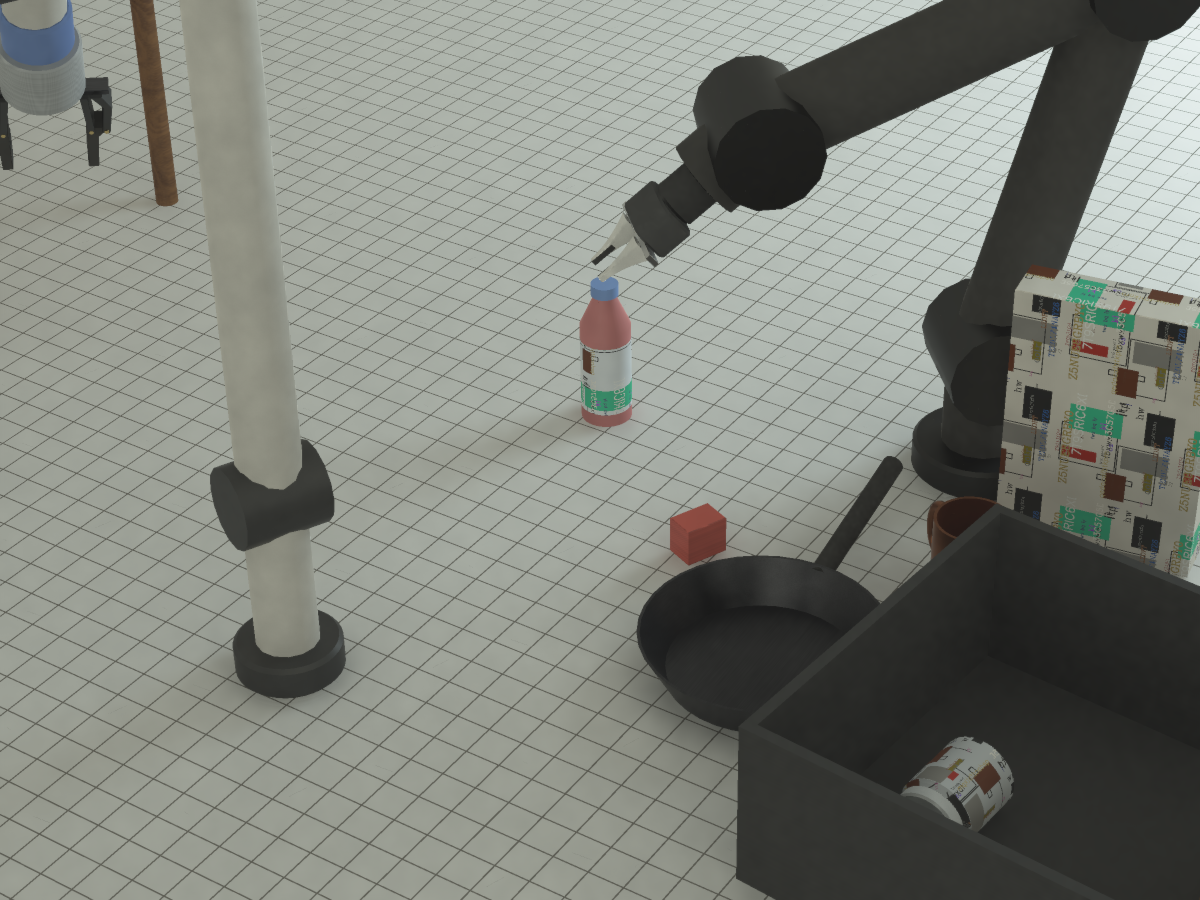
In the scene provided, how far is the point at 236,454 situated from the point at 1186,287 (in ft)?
4.134

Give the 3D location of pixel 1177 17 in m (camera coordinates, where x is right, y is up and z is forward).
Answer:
(0.538, 0.403, 2.345)

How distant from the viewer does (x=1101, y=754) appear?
7.475 feet

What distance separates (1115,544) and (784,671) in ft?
1.258

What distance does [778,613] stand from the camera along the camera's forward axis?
8.064 ft

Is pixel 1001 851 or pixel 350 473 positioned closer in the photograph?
pixel 1001 851

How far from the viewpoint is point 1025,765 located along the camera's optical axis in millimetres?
2268

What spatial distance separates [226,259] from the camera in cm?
212.8

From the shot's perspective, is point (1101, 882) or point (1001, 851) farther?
point (1101, 882)

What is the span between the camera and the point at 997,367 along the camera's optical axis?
2535mm

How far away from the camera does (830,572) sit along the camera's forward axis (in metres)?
2.446

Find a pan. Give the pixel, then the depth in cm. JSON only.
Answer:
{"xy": [755, 619], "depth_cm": 245.1}

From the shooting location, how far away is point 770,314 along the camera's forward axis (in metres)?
2.936

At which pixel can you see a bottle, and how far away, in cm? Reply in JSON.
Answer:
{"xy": [605, 357], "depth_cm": 269.5}

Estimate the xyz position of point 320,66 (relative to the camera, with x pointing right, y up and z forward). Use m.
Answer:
(-0.390, 0.535, 3.516)

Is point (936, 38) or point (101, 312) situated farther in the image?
point (101, 312)

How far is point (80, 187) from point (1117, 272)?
1.309 m

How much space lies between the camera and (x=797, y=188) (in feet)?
7.880

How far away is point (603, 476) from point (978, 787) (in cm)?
65.8
